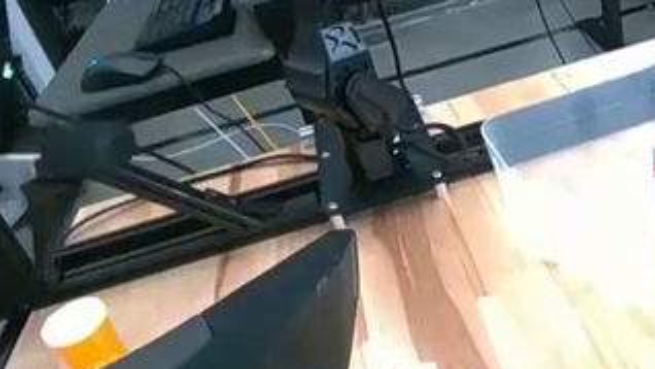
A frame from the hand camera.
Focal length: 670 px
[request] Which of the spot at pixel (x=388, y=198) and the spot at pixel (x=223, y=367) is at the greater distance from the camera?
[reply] the spot at pixel (x=388, y=198)
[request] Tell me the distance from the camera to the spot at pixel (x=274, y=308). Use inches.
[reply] about 3.1 inches
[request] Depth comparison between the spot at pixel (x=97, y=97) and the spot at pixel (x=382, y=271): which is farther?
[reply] the spot at pixel (x=97, y=97)
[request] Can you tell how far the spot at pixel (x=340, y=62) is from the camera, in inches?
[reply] about 23.8 inches
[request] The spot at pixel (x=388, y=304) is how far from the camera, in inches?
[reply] about 21.4 inches
